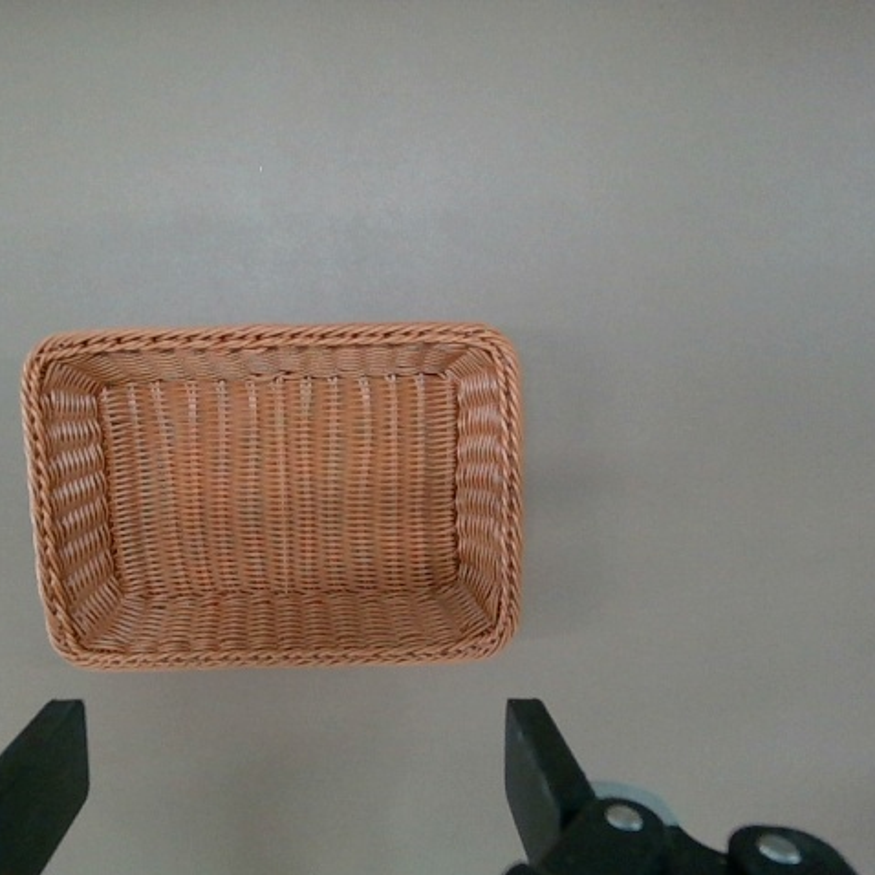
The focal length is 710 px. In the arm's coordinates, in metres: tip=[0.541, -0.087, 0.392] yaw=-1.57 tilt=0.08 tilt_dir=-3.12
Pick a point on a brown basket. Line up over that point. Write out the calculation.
Brown basket: pixel (273, 341)
Where the gripper would land: (328, 442)
Offset right in the picture ≈ -0.034 m
Offset up in the picture ≈ 0.078 m
Picture right, in the arm's axes = (cos(yaw), sin(yaw)) = (cos(-1.57), sin(-1.57)) = (0.001, -1.000)
Picture up, in the arm's axes = (-sin(yaw), cos(yaw)) = (1.000, 0.001)
Move = offset right × picture right + offset up × picture up = -0.034 × (0.001, -1.000) + 0.078 × (1.000, 0.001) = (0.078, 0.034) m
Target = tip + move = (0.541, -0.087) + (0.078, 0.034) = (0.619, -0.053) m
Distance to move = √(0.078² + 0.034²) = 0.085 m
Lined up to begin with (within 0.02 m)? 0.085 ≥ 0.02, so no
